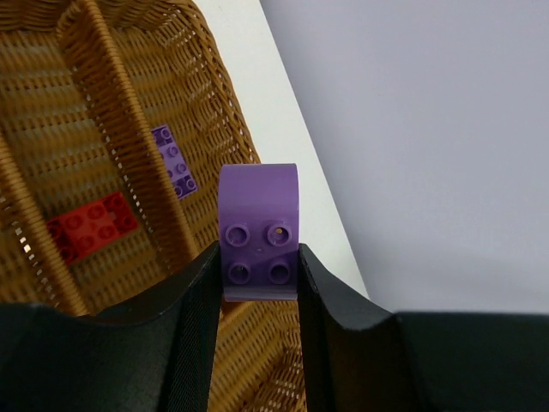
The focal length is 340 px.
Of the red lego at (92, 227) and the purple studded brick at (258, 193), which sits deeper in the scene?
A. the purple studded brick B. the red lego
B
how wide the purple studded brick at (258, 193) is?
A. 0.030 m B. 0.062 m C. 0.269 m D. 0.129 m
A
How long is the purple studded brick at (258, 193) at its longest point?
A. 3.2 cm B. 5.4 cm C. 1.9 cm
B
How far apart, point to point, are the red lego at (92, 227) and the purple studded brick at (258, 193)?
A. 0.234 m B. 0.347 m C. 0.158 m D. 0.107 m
C
